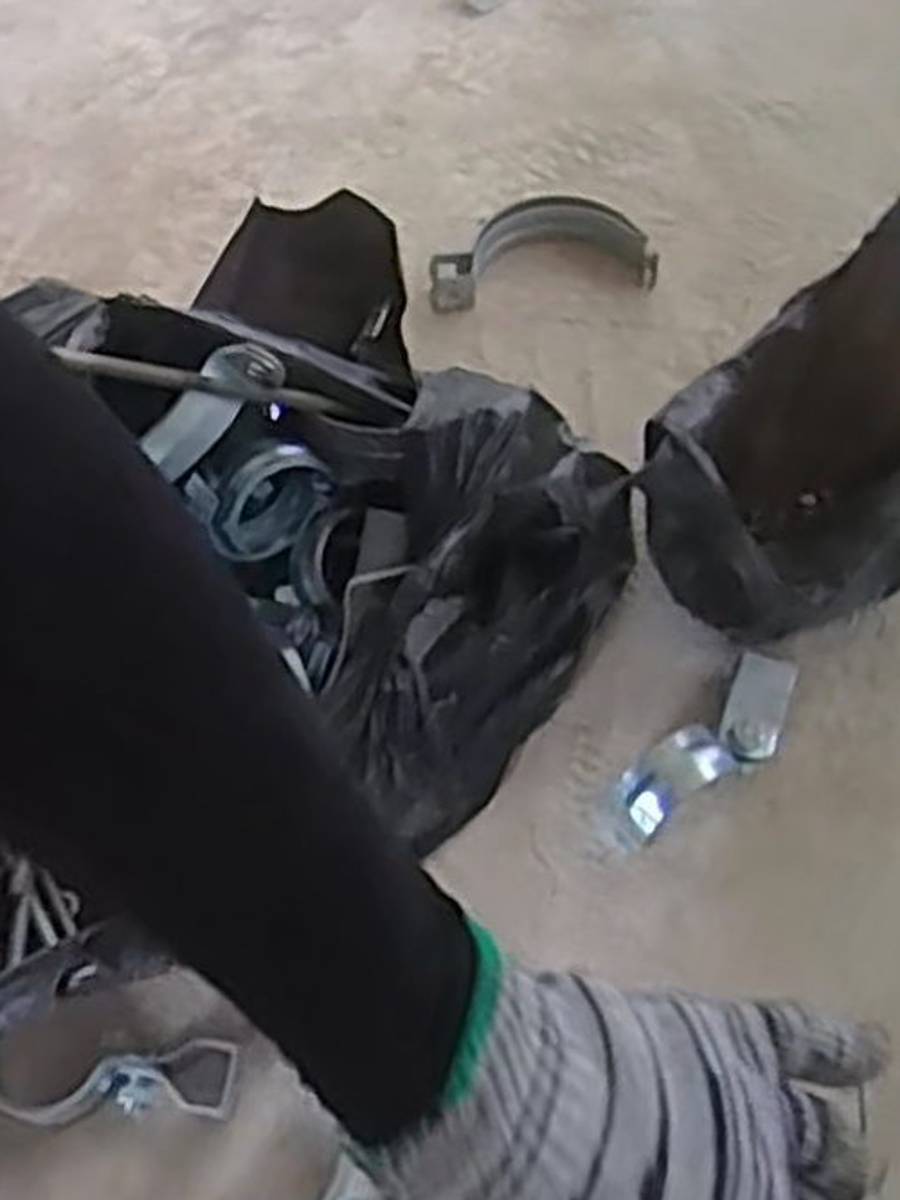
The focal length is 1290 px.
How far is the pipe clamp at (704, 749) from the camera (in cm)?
53.6
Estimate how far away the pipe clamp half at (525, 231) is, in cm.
71.9
